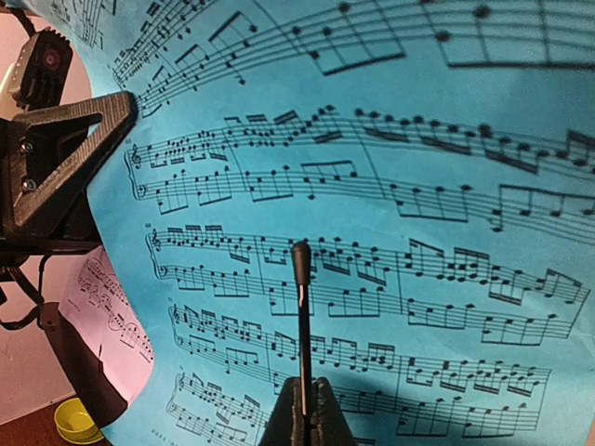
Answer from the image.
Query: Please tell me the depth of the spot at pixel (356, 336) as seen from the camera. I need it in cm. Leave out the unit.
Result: 10.2
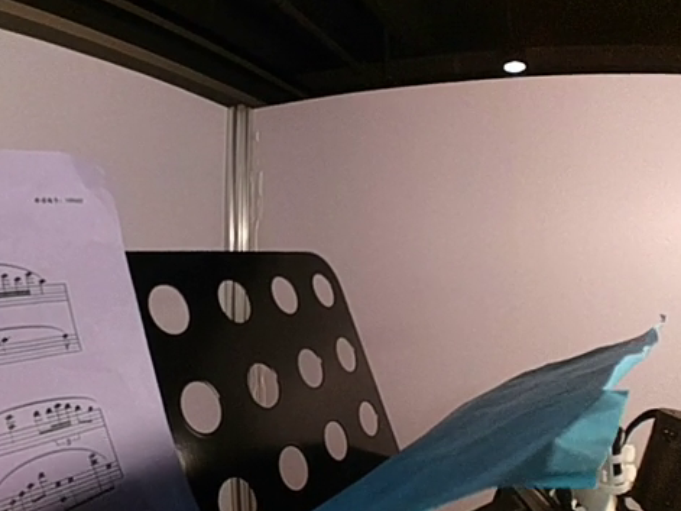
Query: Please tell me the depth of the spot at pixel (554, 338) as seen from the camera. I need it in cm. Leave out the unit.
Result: 60.4
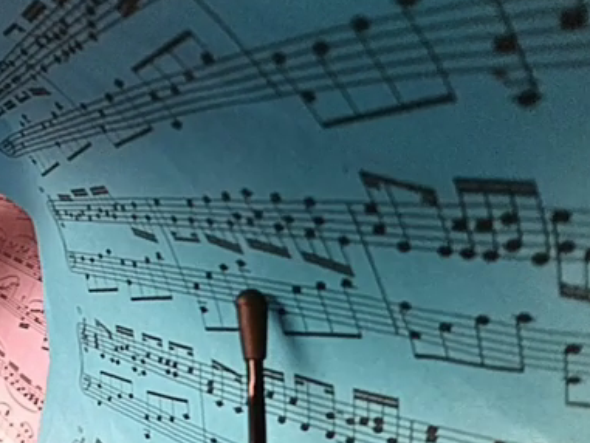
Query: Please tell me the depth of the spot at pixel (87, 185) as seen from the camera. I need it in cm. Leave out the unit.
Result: 11.5
